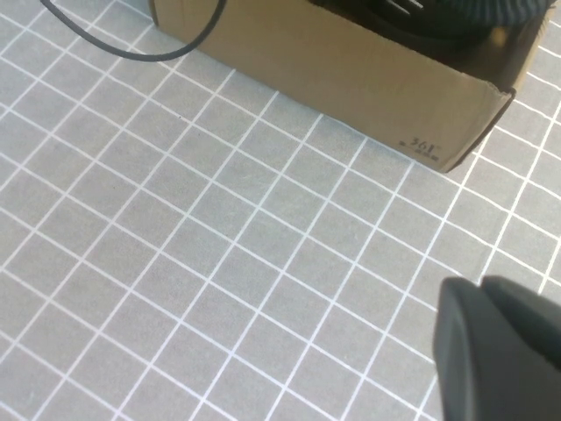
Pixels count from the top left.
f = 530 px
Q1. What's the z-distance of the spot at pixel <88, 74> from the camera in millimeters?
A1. 501 millimeters.

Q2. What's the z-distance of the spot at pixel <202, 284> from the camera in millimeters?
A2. 430 millimeters.

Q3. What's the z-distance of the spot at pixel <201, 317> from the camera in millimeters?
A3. 419 millimeters.

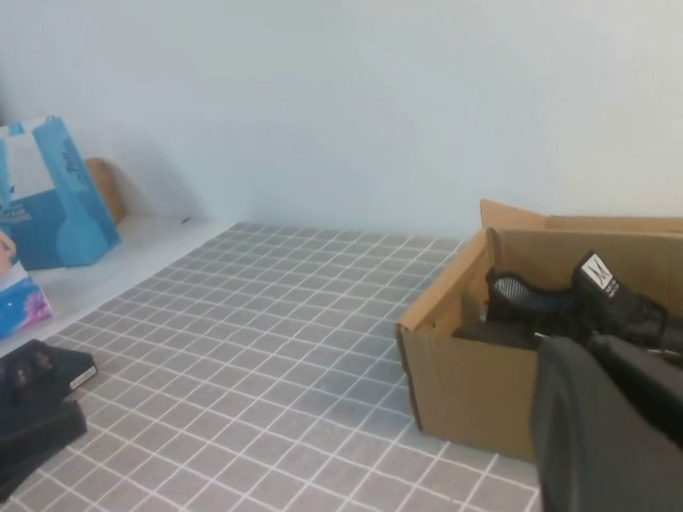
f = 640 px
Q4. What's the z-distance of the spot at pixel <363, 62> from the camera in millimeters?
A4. 965 millimeters.

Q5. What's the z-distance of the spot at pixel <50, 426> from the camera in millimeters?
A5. 450 millimeters.

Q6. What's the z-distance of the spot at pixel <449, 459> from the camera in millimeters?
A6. 600 millimeters.

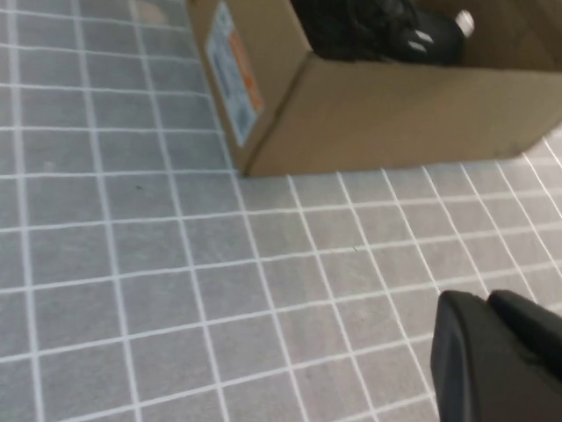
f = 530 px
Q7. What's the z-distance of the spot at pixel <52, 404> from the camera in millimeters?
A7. 284 millimeters.

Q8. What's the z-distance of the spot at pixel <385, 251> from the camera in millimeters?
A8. 426 millimeters.

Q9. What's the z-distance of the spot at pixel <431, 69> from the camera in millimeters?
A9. 347 millimeters.

